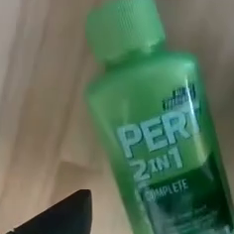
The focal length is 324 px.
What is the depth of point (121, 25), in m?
0.088
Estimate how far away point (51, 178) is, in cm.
12.2
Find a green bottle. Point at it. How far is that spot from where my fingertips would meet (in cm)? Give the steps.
Where the fingertips would meet: at (181, 209), depth ≈ 10.9 cm
Green bottle: at (166, 174), depth ≈ 9.1 cm
Ahead = object depth - fingertip depth = 9.1 - 10.9 = -1.8 cm
Right of the fingertips ≈ -0.6 cm
Down from the fingertips ≈ -1.3 cm
Distance = √(ahead² + right² + down²) = √((-1.8)² + (-0.6)² + (-1.3)²) = 2.3 cm
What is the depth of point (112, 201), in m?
0.126
